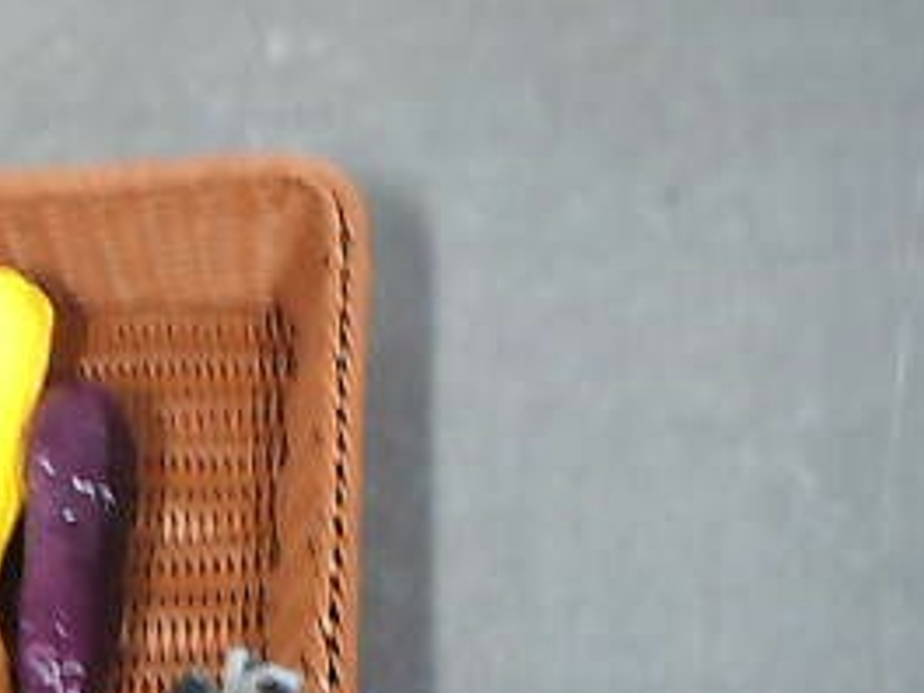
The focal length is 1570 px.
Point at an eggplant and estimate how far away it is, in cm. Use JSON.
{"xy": [61, 568], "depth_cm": 53.3}
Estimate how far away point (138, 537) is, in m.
0.580
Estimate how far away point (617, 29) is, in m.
0.691
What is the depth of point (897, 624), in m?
0.536
